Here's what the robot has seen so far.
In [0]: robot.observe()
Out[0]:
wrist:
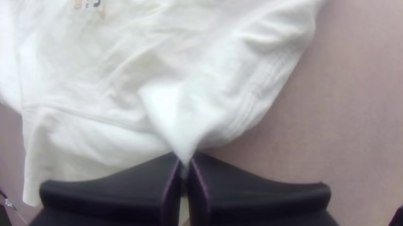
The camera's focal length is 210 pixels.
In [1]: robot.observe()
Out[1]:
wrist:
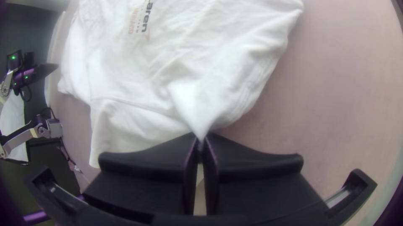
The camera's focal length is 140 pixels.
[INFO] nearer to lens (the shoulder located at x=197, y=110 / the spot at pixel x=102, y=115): The shoulder located at x=197, y=110.
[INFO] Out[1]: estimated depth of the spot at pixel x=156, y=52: 13.7 centimeters.
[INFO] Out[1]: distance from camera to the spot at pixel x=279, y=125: 11.7 centimeters.
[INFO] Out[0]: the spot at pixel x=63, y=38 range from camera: 14.7 centimeters.
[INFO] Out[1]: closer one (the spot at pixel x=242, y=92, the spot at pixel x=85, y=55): The spot at pixel x=242, y=92.
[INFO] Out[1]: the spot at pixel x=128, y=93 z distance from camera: 14.0 centimeters.
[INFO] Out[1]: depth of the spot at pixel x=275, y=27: 9.5 centimeters.
